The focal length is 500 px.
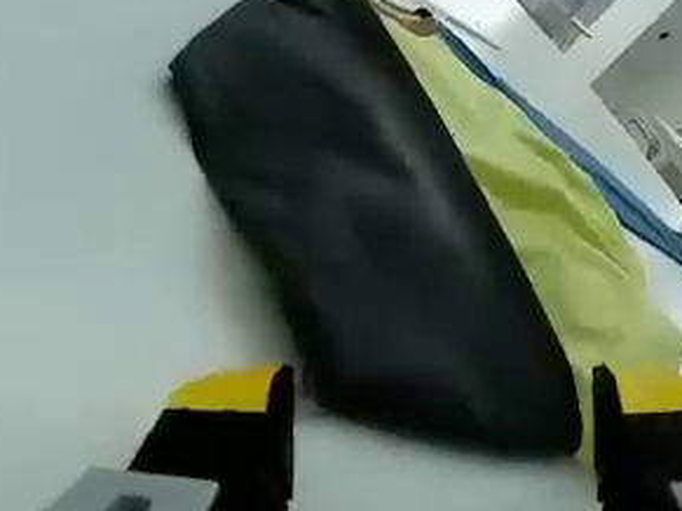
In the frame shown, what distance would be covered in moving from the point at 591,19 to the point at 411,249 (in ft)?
14.31

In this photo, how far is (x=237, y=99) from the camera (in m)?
0.19

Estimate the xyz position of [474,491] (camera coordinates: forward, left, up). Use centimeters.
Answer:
(14.9, -4.0, -8.1)

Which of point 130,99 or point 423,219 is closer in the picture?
point 130,99

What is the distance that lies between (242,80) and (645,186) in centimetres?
63.2

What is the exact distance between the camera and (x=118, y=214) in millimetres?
138

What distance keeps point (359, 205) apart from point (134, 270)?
0.279 ft

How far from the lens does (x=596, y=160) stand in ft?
1.64

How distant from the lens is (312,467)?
0.419 feet

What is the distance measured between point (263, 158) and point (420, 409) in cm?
10.1

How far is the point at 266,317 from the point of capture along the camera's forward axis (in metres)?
0.15

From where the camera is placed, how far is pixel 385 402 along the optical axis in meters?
0.15

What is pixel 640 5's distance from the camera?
3376 mm

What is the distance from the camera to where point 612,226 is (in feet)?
1.08

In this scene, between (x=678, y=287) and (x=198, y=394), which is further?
(x=678, y=287)

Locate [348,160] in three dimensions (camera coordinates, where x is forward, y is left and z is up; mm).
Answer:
(190, -3, 37)

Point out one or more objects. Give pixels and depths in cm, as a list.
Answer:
- garment (369, 221): 17.7 cm

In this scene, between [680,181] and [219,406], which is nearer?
[219,406]
